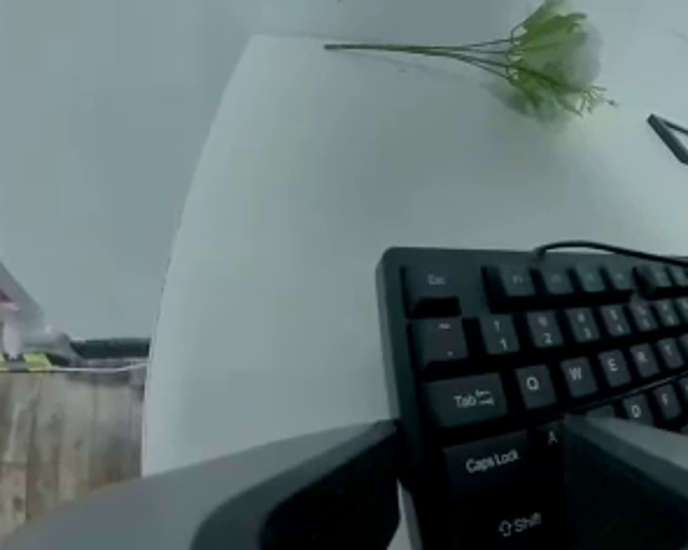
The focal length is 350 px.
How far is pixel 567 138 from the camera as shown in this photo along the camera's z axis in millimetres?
303

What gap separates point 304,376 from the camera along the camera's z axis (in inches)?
6.53

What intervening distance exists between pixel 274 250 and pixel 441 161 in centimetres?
14.5

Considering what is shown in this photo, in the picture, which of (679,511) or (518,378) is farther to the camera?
(518,378)

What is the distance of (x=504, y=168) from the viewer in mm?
261

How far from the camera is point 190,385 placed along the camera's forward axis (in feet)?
0.535

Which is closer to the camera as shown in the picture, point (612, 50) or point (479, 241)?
point (479, 241)

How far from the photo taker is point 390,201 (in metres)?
0.232

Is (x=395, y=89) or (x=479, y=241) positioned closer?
(x=479, y=241)

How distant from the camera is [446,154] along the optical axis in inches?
10.46

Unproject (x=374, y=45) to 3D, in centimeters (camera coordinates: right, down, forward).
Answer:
(1.9, -26.9, 37.7)

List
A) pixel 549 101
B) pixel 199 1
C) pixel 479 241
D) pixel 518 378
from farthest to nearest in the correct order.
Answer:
pixel 199 1 → pixel 549 101 → pixel 479 241 → pixel 518 378

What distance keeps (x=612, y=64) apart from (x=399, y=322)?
0.556 metres

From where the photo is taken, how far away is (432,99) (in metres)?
0.320

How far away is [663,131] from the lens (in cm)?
33.6

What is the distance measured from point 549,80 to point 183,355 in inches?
14.34

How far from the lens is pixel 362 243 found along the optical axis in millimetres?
211

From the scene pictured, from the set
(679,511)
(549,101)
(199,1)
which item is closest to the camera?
(679,511)

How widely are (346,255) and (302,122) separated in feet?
0.450

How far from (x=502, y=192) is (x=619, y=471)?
8.66 inches

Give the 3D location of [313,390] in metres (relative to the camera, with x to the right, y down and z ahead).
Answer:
(-0.015, 0.051, 0.162)

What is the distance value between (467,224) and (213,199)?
0.533 ft

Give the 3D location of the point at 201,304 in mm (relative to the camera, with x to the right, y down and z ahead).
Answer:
(-71, 15, 186)
